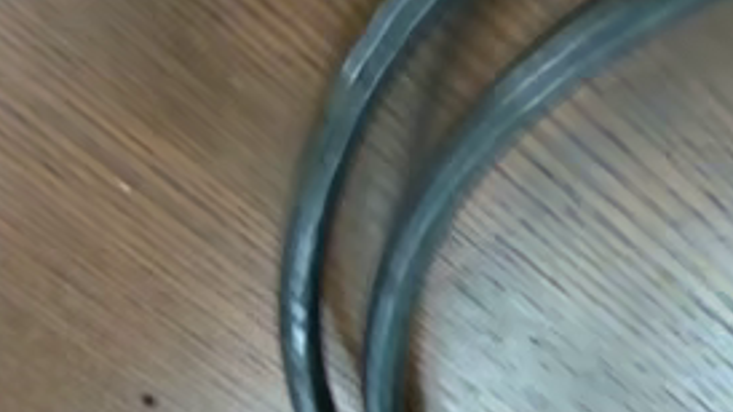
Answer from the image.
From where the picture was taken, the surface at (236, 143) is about 10.9 cm away.
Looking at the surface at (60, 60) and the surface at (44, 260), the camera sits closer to the surface at (60, 60).
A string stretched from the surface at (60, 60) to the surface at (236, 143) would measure 2.3 cm.
